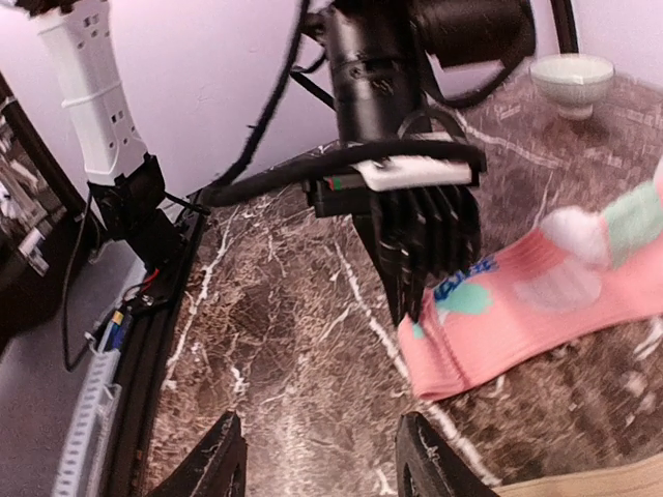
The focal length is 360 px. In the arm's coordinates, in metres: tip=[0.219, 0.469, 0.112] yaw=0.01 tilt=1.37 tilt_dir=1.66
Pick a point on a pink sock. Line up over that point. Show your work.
Pink sock: at (583, 274)
Spot straight below the gripper: (395, 494)
Error right in the picture ≈ 0.152 m
Error up in the picture ≈ 0.101 m
Picture right, in the arm's axes = (cos(yaw), sin(yaw)) = (cos(0.01), sin(0.01)) = (1.000, 0.010)
Picture up, in the arm's axes = (-sin(yaw), cos(yaw)) = (-0.010, 1.000)
Move = error right * picture right + error up * picture up = 0.152 * (1.000, 0.010) + 0.101 * (-0.010, 1.000) = (0.151, 0.103) m
Goal = tip + move = (0.219, 0.469) + (0.151, 0.103) = (0.370, 0.572) m
Distance to move = sqrt(0.151^2 + 0.103^2) = 0.183 m
Lined up before moving (within 0.02 m)? 0.183 >= 0.02, so no
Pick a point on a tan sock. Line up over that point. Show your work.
Tan sock: at (591, 481)
Spot straight below the gripper: (395, 494)
Error right in the picture ≈ 0.097 m
Error up in the picture ≈ -0.024 m (as if seen from straight overhead; perspective puts the point's pixel above the landing spot)
Picture right, in the arm's axes = (cos(yaw), sin(yaw)) = (cos(0.01), sin(0.01)) = (1.000, 0.010)
Picture up, in the arm's axes = (-sin(yaw), cos(yaw)) = (-0.010, 1.000)
Move = error right * picture right + error up * picture up = 0.097 * (1.000, 0.010) + (-0.024) * (-0.010, 1.000) = (0.097, -0.023) m
Goal = tip + move = (0.219, 0.469) + (0.097, -0.023) = (0.316, 0.446) m
Distance to move = sqrt(0.097^2 + (-0.023)^2) = 0.100 m
Lined up before moving (within 0.02 m)? 0.100 >= 0.02, so no
